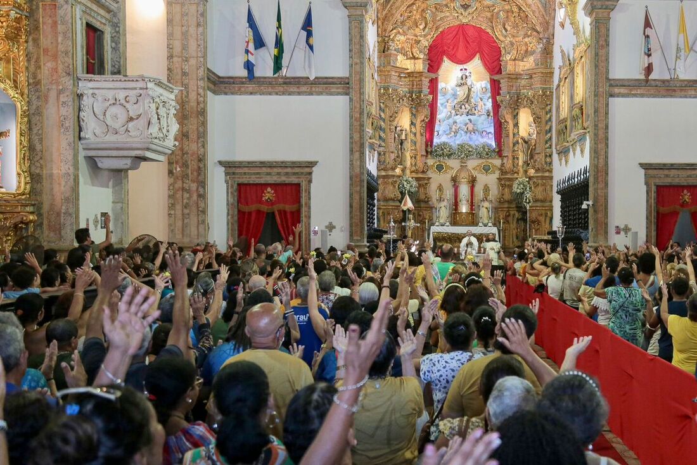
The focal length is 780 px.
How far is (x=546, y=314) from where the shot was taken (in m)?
12.4

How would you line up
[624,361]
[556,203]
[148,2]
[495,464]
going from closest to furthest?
[495,464] → [624,361] → [148,2] → [556,203]

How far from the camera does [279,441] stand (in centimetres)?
317

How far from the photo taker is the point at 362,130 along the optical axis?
2156 cm

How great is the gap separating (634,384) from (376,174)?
24534 millimetres

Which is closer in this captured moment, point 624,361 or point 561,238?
point 624,361

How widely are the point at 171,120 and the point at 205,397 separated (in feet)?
32.8

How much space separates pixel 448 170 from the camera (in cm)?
3409

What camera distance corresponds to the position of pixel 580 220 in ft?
80.9

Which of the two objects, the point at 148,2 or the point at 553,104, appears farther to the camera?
the point at 553,104

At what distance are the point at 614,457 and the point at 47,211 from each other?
29.8ft

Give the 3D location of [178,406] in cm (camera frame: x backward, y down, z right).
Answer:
(-338, 75, -74)

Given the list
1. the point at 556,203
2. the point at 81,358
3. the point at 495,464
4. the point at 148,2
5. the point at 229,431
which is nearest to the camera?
the point at 495,464

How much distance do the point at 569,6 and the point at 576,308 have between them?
17372 mm

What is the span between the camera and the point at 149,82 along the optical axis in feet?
42.0

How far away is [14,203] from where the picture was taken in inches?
464

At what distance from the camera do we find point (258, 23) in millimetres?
21359

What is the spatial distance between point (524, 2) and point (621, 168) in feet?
39.1

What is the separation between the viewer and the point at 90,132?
1254 cm

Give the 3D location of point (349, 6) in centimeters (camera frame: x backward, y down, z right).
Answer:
(-2144, -620, 3)

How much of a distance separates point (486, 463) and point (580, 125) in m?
24.0

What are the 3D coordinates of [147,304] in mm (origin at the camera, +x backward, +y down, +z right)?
(-3107, 286, -800)

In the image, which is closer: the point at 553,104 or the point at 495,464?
the point at 495,464
